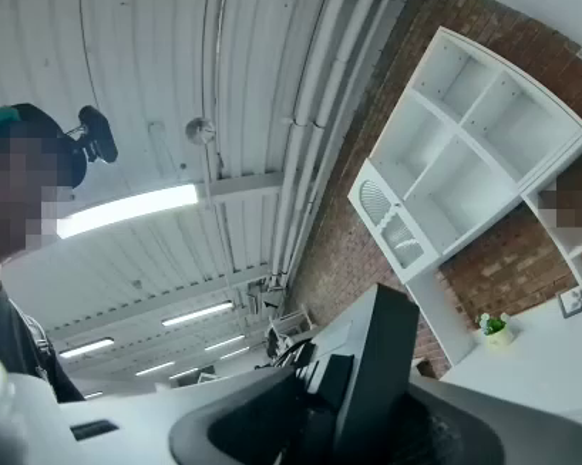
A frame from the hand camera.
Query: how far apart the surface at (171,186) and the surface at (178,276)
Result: It's about 5.3 feet.
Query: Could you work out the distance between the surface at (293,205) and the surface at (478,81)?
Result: About 5.5 feet.
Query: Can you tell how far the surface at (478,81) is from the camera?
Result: 1.9 feet from the camera.
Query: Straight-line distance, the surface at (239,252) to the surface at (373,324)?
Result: Looks like 8.9 feet.
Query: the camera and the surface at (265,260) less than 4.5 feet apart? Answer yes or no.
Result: No.
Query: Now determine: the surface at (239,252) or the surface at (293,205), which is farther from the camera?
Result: That's the surface at (239,252).
